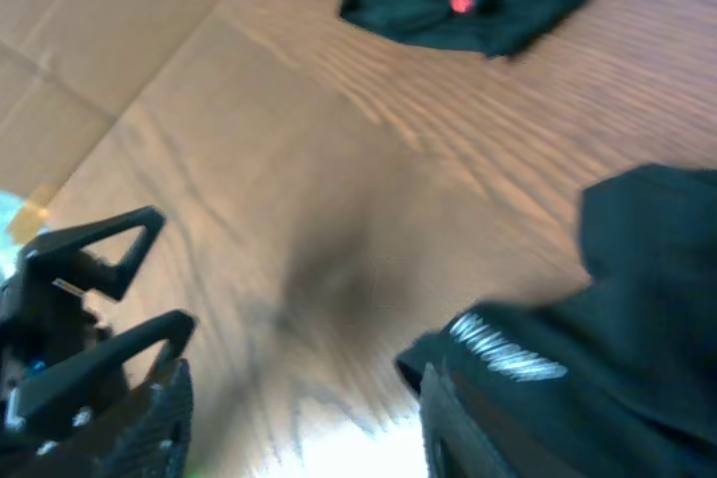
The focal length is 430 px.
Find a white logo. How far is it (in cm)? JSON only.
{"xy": [513, 362], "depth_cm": 25.5}
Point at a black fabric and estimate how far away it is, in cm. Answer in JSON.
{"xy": [634, 417], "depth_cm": 21.7}
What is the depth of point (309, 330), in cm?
37.3
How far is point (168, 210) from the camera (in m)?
0.556
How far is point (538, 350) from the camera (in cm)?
25.1
